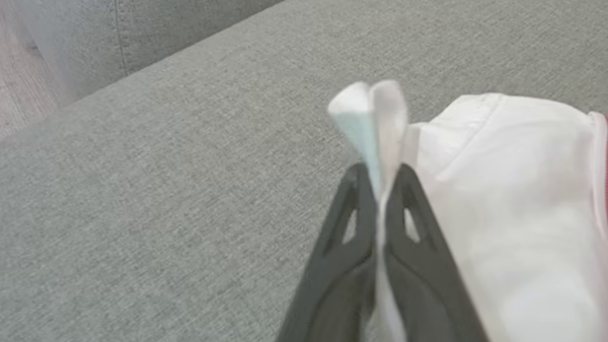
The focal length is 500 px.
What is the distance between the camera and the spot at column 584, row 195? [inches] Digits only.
5.6
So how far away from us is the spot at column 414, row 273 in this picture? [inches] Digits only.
2.9
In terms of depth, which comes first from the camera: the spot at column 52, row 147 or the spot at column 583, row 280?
spot at column 583, row 280
